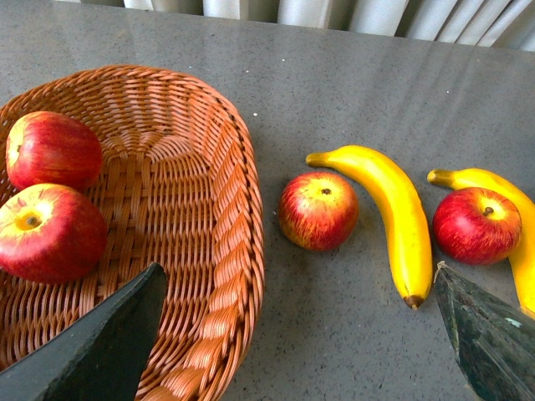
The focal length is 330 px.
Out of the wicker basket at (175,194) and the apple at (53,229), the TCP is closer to the apple.
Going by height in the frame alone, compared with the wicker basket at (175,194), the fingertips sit lower.
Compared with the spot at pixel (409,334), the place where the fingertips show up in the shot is higher.
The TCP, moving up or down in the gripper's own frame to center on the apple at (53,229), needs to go 2.1 inches down.
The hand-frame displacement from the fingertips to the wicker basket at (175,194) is 3.7 inches left, 3.1 inches down and 7.9 inches forward.
